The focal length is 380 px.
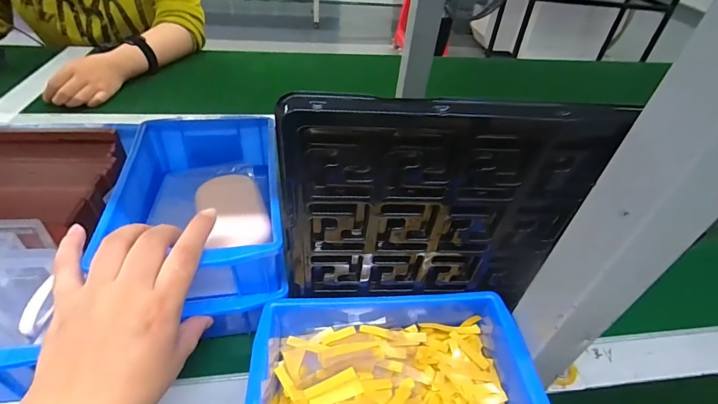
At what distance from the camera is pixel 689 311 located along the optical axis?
97.7cm

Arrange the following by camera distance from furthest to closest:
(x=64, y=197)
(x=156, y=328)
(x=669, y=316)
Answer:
(x=669, y=316) > (x=64, y=197) > (x=156, y=328)

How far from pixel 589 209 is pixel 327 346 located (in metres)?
0.218

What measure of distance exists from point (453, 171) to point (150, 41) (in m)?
0.746

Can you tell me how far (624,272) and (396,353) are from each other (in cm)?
17.8

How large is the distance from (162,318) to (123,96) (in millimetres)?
584

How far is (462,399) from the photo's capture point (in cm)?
28.7

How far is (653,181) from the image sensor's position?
183 millimetres

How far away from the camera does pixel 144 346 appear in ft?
0.733

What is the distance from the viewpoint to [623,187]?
0.200 meters

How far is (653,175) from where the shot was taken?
0.600ft

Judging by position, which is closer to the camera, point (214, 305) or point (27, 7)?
point (214, 305)

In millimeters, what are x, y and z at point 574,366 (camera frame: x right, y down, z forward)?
(197, 150, 344)

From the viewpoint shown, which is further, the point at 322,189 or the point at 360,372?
the point at 360,372

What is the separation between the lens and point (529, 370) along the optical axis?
0.274 metres

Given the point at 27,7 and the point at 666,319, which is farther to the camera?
the point at 666,319

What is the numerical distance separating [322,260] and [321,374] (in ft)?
0.301

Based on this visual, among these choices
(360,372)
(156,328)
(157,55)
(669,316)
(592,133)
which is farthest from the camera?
(669,316)

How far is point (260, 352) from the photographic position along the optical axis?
27.0cm

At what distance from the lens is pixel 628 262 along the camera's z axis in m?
0.207

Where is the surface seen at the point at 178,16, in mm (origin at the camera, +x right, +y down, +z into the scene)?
(-385, -396, 805)

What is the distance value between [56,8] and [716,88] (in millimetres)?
1068

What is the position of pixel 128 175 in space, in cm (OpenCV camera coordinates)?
(-19.9, -2.3, 32.7)
